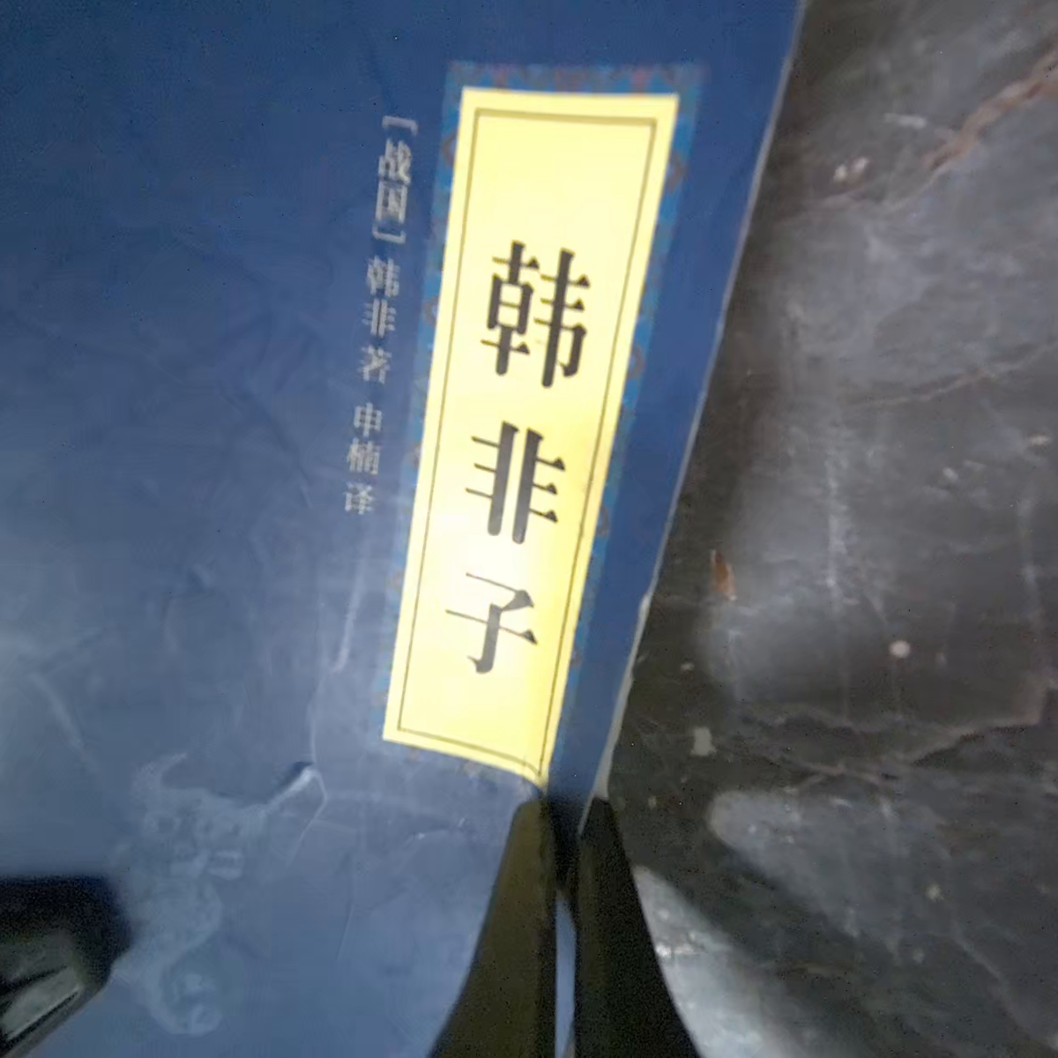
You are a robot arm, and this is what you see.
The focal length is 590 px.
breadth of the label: 1.1 inches
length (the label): 3.6 inches
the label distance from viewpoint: 3.3 inches
